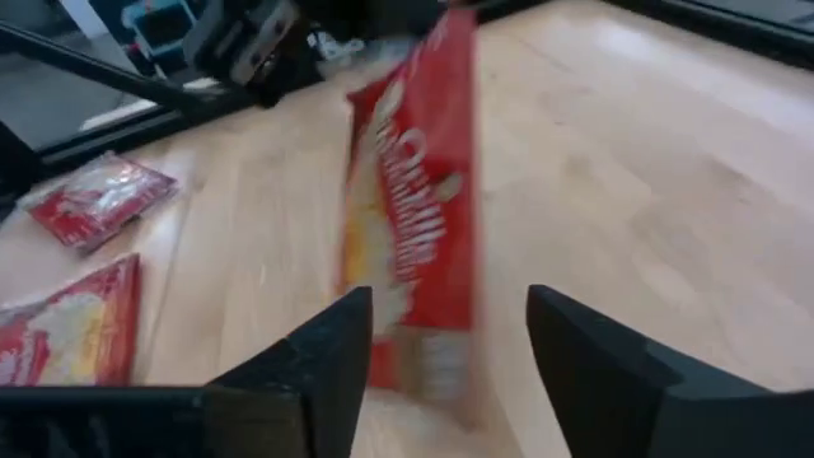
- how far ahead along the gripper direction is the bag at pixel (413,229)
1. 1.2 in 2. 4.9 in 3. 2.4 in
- 3. 2.4 in
